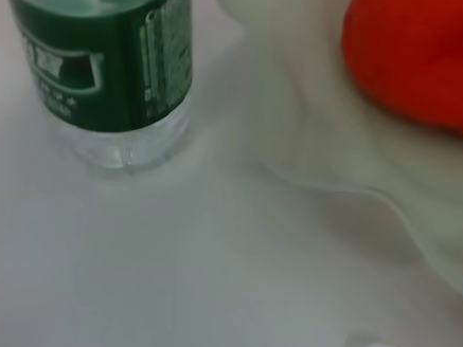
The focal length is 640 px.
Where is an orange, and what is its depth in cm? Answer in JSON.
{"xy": [445, 58], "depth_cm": 23.3}
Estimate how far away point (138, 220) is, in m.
0.246
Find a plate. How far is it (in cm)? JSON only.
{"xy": [360, 156], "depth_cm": 25.8}
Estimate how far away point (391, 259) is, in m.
0.238
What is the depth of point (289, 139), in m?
0.263
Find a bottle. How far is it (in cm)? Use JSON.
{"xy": [110, 71], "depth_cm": 20.4}
